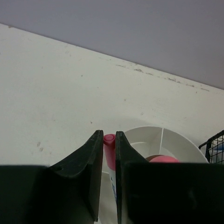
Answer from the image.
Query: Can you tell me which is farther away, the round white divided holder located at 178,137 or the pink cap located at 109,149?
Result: The round white divided holder
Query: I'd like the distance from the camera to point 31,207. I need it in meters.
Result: Around 0.038 meters
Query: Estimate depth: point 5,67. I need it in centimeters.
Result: Around 39.1 centimeters
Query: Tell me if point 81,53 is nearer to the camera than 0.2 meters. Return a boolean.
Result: False
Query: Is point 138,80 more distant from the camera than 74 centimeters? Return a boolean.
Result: False
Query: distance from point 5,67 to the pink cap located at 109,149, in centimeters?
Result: Around 35.3 centimeters
